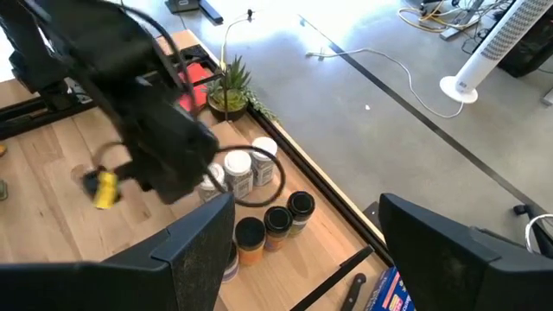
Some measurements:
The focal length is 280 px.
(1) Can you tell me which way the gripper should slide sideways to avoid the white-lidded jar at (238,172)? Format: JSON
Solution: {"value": "right"}
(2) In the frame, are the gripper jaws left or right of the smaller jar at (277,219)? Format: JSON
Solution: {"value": "right"}
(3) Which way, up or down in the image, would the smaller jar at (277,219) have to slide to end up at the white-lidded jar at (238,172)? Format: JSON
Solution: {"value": "up"}
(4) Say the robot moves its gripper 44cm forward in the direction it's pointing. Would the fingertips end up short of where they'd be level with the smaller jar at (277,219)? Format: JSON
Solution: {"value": false}
